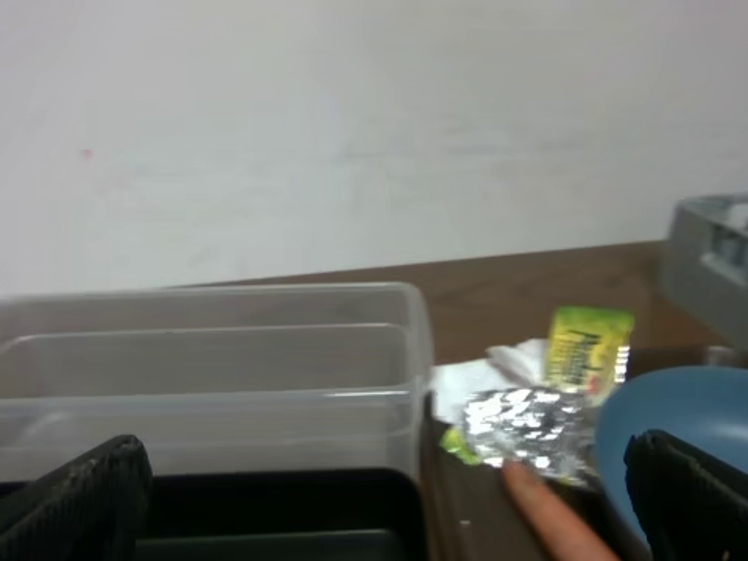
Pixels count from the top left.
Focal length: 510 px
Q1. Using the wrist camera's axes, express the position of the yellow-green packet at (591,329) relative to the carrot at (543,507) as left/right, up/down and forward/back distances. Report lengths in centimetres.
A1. Right 5.7 cm, up 9.4 cm, forward 7.6 cm

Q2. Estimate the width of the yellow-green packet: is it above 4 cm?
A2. Yep

